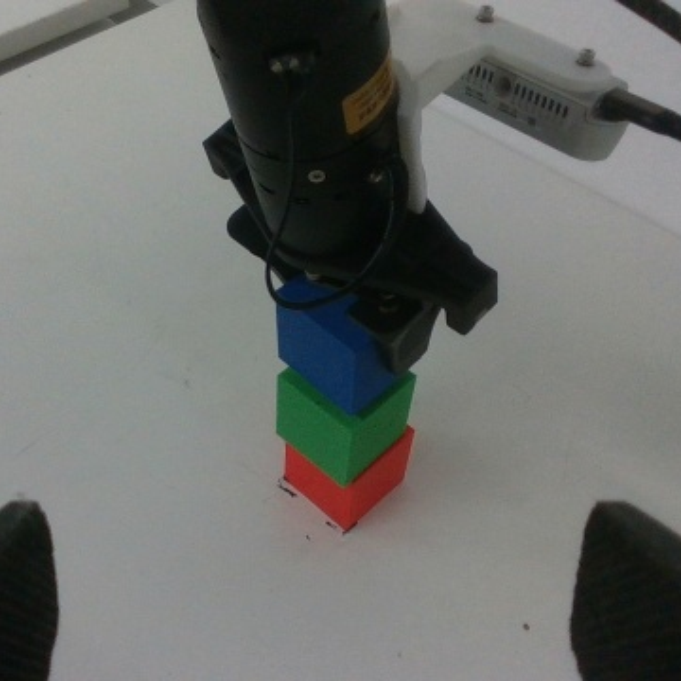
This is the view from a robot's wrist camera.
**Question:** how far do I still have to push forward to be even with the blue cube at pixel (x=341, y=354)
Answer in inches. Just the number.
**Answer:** 9.5

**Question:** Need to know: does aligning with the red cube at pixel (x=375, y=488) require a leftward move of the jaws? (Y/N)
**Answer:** N

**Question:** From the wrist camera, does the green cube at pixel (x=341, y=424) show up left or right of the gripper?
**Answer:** right

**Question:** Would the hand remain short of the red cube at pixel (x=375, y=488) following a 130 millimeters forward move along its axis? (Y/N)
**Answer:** Y

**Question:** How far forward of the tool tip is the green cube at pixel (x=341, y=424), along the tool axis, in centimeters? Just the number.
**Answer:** 26.9

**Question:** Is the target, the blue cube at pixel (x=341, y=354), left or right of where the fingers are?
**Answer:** right

